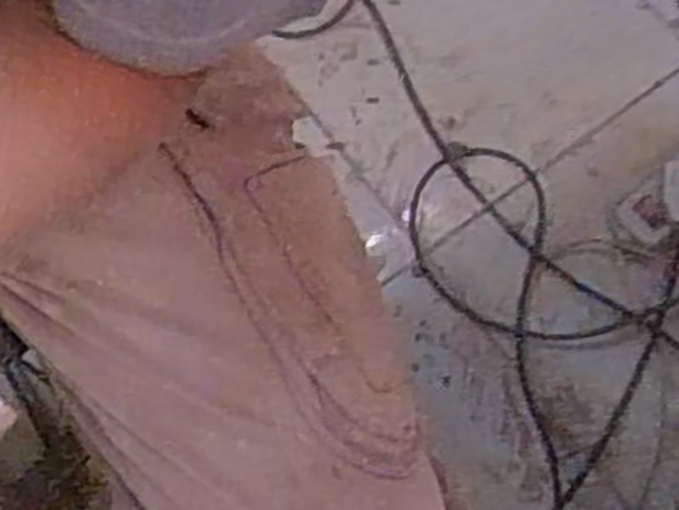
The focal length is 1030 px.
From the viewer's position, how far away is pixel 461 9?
3.776 ft

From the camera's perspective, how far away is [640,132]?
3.727ft

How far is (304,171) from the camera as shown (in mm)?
509

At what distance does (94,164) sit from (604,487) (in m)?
0.861

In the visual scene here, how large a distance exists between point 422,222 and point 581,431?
0.917 ft

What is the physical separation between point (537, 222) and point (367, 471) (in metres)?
0.715

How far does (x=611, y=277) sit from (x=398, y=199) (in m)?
0.235

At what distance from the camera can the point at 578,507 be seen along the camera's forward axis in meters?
1.112

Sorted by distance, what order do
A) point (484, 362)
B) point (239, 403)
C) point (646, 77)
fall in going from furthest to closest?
point (646, 77) → point (484, 362) → point (239, 403)

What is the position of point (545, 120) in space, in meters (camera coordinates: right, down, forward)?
(0.226, -0.147, 1.144)

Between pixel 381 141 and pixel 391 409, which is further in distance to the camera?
pixel 381 141

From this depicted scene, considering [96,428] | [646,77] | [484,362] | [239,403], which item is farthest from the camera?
[646,77]

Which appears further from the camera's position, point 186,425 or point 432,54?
point 432,54

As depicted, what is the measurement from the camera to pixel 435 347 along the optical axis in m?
1.041

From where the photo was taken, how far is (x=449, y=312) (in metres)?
1.019

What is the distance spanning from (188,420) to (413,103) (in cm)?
73.2

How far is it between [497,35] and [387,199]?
9.10 inches

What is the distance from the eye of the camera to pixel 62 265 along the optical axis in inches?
18.93

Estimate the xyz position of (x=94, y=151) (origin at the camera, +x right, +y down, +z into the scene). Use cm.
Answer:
(-8.9, -3.8, 37.4)

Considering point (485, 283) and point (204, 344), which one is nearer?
point (204, 344)

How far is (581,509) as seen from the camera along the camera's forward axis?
1103mm

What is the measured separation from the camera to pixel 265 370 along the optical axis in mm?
438

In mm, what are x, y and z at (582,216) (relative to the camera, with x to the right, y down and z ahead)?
(260, -41, 1108)
